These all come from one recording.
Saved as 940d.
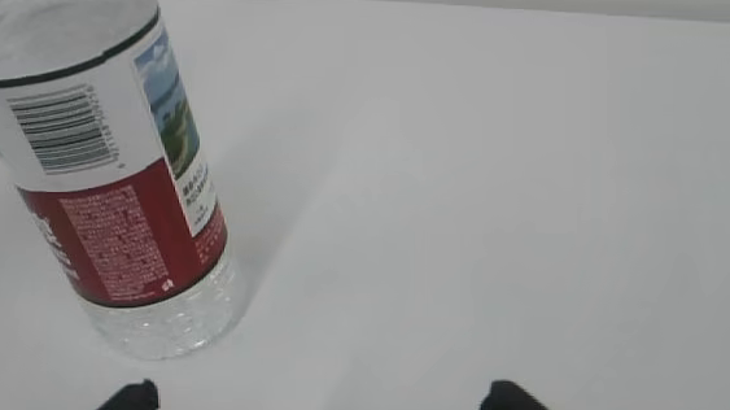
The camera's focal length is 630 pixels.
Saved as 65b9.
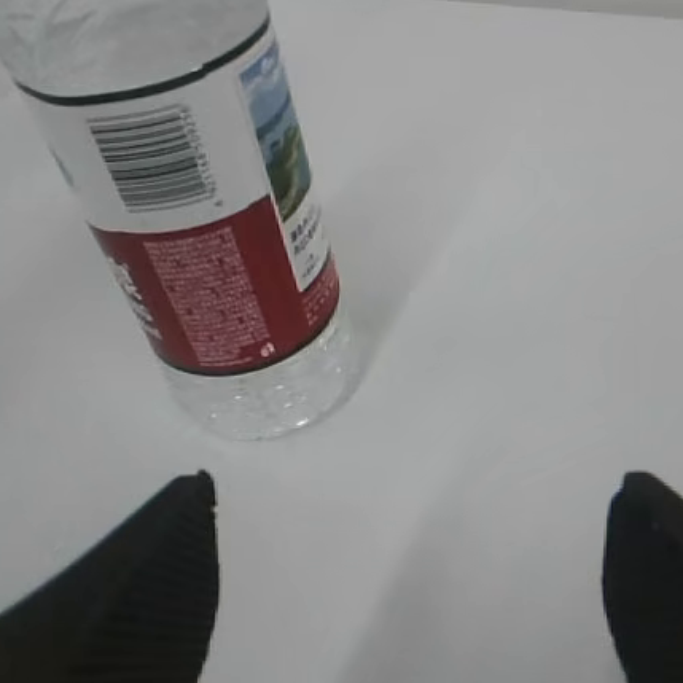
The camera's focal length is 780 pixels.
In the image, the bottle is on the left.
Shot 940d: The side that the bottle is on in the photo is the left.
